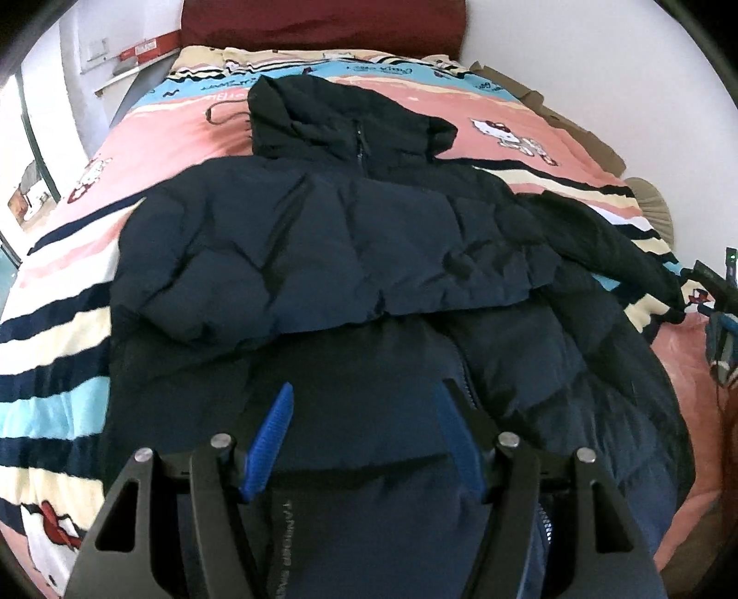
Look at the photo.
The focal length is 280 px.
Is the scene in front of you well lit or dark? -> Well lit
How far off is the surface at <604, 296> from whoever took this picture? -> About 9.9 inches.
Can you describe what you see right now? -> A dark puffer jacket with a high collar lies on a bed covered in a colourful striped Hello Kitty blanket, with my gripper in front of it.
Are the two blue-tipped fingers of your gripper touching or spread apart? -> Spread apart
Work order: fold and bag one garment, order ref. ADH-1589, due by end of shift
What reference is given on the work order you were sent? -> ADH-1589
